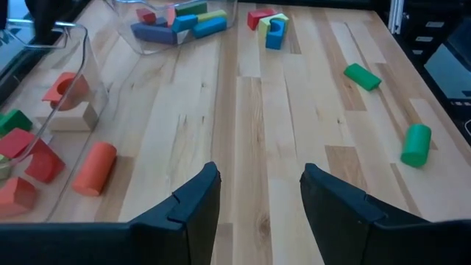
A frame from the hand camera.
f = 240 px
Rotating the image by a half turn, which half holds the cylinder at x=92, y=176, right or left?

right

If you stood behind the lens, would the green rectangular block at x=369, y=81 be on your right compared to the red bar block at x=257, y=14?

yes

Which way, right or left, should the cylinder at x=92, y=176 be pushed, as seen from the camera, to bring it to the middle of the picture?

right

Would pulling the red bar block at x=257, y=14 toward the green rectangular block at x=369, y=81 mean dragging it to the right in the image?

yes

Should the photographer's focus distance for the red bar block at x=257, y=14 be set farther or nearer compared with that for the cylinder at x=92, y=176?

farther

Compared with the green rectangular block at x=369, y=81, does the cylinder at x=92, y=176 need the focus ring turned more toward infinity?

no

